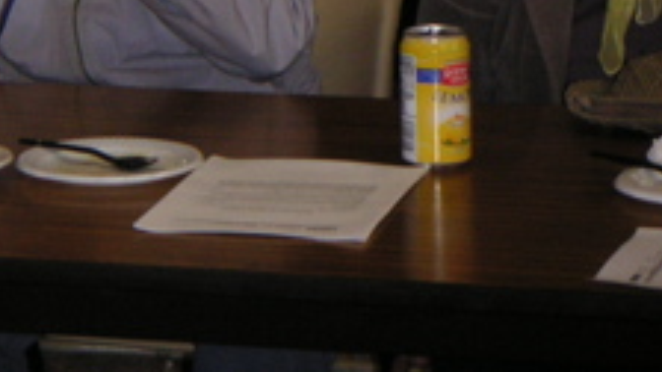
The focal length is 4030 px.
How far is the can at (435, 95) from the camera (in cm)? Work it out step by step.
Endpoints: (433, 23), (437, 167)
Actual span: about 13.8 cm
Apparent span = sqrt((437 - 433)^2 + (167 - 23)^2) = 144 px
Depth = focal length * actual span / apparent span = 4030 * 13.8 / 144 = 386.2 cm
